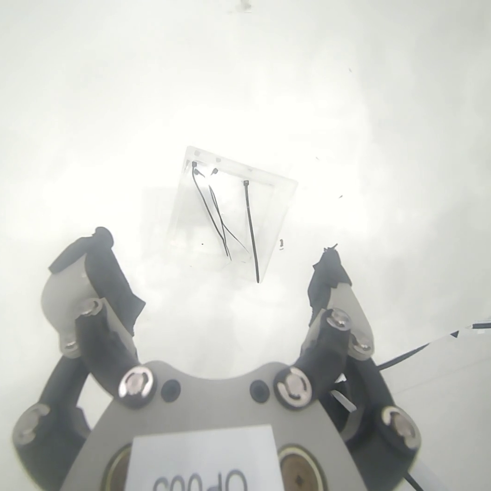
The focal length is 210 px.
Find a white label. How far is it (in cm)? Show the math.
Location: (234, 459)
Edge pixels: (130, 457), (277, 457)
Size in the image = 277 − 130 = 147 px
Actual size ≈ 3.3 cm
Distance = focal length × actual size ÷ size in the image = 210 × 3.3 ÷ 147 = 4.7 cm
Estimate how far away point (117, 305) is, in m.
0.09
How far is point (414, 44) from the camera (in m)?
0.19
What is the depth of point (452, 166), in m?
0.22
